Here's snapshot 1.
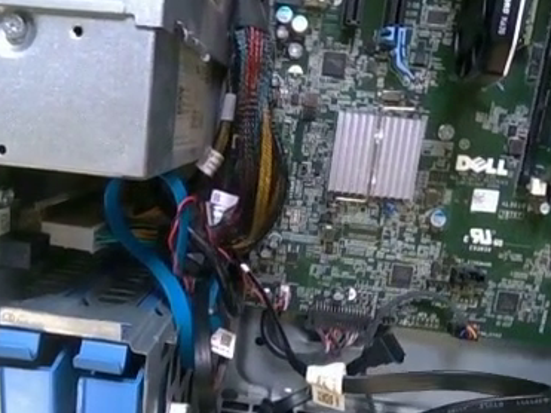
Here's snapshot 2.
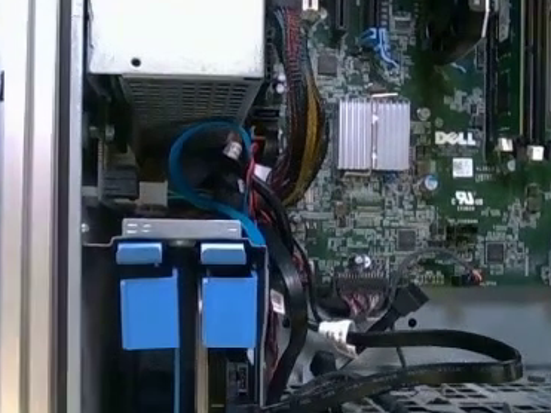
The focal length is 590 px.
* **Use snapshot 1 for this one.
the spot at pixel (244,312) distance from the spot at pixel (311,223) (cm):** 6.6
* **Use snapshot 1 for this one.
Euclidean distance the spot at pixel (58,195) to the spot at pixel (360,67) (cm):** 16.3
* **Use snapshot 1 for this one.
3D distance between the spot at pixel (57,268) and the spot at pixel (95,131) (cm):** 9.9
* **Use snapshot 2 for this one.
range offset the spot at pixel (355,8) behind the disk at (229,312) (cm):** 15.7
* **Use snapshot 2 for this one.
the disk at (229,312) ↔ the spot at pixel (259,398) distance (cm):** 3.7
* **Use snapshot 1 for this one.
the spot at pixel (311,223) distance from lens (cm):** 32.0
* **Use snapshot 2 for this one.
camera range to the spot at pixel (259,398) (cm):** 22.1
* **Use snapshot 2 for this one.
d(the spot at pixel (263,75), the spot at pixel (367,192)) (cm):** 16.8
